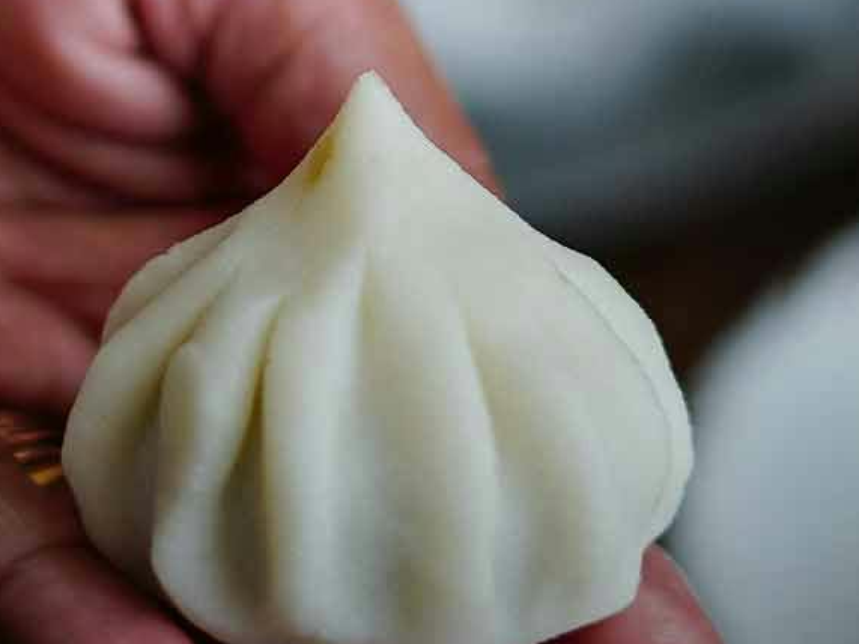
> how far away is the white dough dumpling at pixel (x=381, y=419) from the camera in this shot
~384 mm
